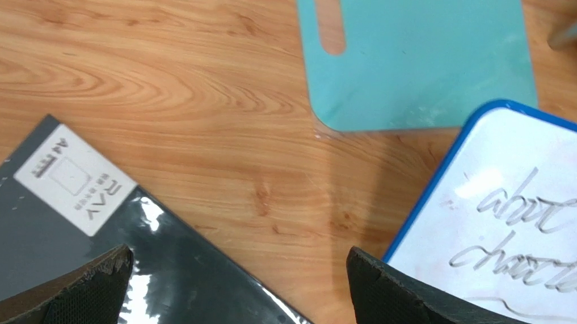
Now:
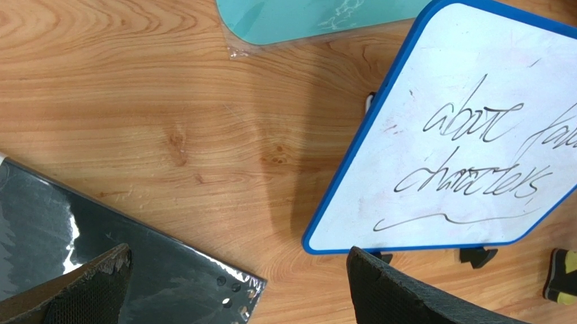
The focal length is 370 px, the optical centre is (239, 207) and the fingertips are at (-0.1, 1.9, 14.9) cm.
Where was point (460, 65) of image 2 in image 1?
[510, 157]
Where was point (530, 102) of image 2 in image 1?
out of view
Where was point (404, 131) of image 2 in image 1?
[459, 207]
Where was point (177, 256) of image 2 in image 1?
[247, 288]
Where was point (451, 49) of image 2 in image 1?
[501, 143]
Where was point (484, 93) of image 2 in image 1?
[536, 185]
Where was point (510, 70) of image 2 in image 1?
[561, 168]
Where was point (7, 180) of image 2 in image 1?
[134, 201]
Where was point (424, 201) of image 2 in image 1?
[480, 281]
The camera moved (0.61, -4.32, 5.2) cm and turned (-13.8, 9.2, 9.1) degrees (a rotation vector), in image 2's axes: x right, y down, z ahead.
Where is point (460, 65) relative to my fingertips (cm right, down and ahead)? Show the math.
Match in image 1: (510, 157)
Lens distortion: small
With the camera's turn undone = (510, 157) rotated by (13.8, -9.2, -9.1) degrees = (426, 33)
Disparity in x = 426 - 460 = -34 px
Pixels from centre = 426 - 239 = 187 px
Depth = (focal length × move right - pixels from centre × move ahead) / disparity = (370 × 0.61 - 187 × 5.2) / (-34) = (225.7 - 972.4) / (-34) = -746.7 / (-34) = 22.0 cm
Right of the camera ≈ 13.3 cm
Down from the camera ≈ -8.5 cm
Offset = (right, down, depth) - fingertips = (13.3, -8.5, 22.0) - (-0.1, 1.9, 14.9) = (13.4, -10.4, 7.1) cm
Is that point where the fingertips would close? no
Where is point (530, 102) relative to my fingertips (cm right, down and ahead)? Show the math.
Match in image 1: out of view, so can't triangulate
Estimated depth ≈ 26.8 cm
Right of the camera ≈ 21.4 cm
Down from the camera ≈ -7.7 cm
Offset = (right, down, depth) - fingertips = (21.4, -7.7, 26.8) - (-0.1, 1.9, 14.9) = (21.5, -9.6, 11.9) cm
Is that point where the fingertips would close? no
